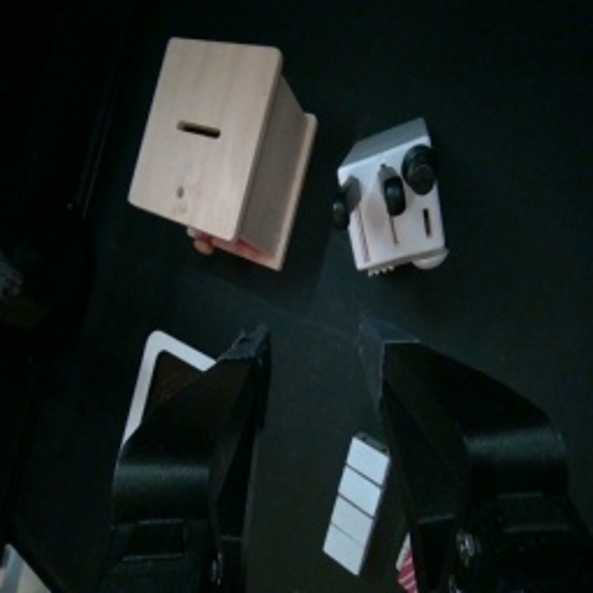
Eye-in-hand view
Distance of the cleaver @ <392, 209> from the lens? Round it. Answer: 0.25m
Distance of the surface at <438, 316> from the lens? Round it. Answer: 0.37m
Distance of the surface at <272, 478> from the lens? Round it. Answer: 0.42m
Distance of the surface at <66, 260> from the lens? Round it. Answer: 0.55m
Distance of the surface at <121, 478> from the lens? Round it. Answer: 0.07m
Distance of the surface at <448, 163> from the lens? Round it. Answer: 0.39m
